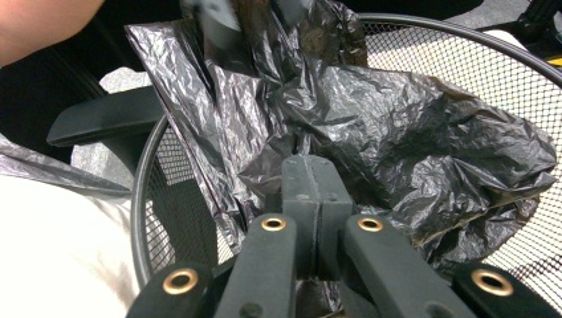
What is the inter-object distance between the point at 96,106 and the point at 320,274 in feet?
1.76

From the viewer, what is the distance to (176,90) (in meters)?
0.17

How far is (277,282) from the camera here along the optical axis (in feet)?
0.18

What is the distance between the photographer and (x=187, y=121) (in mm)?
167

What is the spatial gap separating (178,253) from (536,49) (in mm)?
1781

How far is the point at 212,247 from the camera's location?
0.46 metres

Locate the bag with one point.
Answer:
(412, 133)

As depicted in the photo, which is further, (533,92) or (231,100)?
(533,92)

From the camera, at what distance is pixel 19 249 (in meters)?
0.28

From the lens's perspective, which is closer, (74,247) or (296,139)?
(296,139)

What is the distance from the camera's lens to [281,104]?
0.550 feet

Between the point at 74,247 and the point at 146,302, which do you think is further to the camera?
the point at 74,247

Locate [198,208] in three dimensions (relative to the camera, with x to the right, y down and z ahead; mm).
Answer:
(-145, 88, 507)

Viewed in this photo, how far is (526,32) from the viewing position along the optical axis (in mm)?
1359

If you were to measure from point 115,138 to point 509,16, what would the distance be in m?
1.90

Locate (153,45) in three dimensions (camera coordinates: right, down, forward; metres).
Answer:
(-0.074, -0.066, 0.166)

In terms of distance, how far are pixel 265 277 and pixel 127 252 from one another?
363 millimetres

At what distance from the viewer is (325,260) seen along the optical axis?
0.09m
